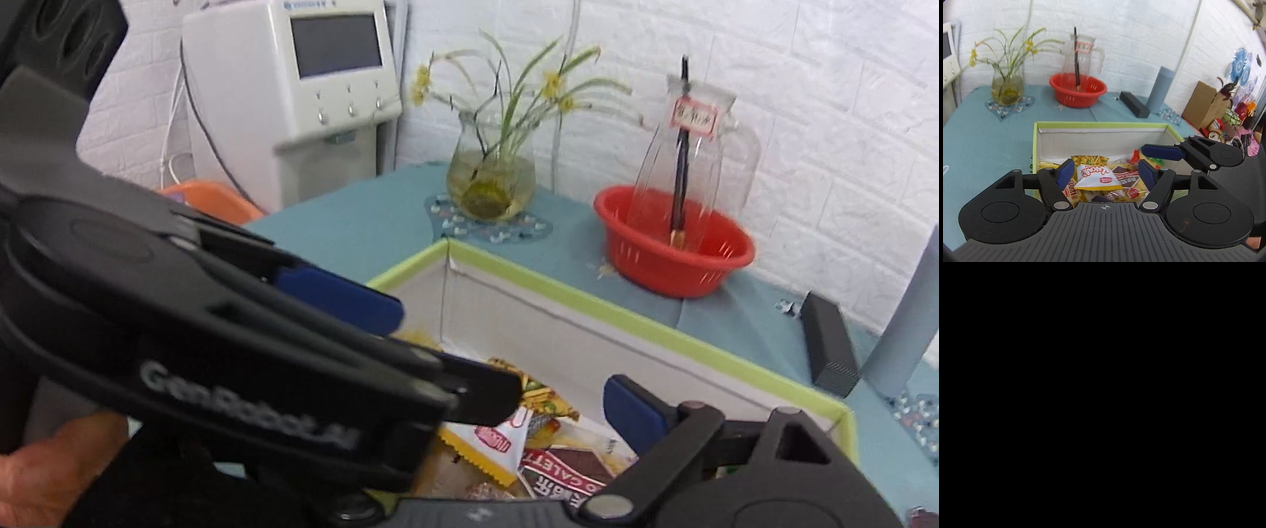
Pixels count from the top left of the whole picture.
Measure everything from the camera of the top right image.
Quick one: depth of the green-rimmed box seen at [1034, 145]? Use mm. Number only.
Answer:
181
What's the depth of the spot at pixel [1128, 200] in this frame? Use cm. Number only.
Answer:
21.2
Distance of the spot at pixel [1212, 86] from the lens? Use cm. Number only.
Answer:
81.8
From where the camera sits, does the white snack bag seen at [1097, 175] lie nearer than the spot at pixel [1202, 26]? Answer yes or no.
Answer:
Yes
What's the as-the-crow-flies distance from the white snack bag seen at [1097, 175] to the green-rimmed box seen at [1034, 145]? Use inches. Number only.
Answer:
3.9
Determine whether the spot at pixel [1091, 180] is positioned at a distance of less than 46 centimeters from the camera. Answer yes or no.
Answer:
Yes
